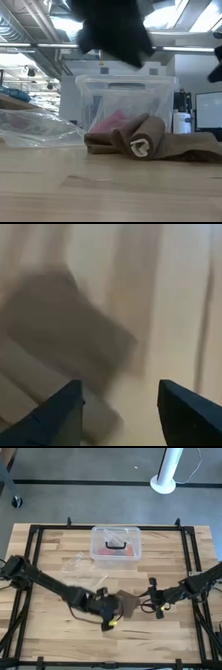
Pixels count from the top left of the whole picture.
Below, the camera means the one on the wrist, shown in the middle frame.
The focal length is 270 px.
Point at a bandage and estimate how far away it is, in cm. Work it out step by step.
Location: (41, 353)
Edges: (6, 420), (109, 318)
Span in the image = sqrt((109 - 6)**2 + (420 - 318)**2) = 145 px
Actual span ~ 12.7 cm
Depth = focal length * actual span / span in the image = 270 * 12.7 / 145 = 23.6 cm
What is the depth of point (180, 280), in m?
0.271
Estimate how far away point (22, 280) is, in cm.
25.4
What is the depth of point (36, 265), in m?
0.260
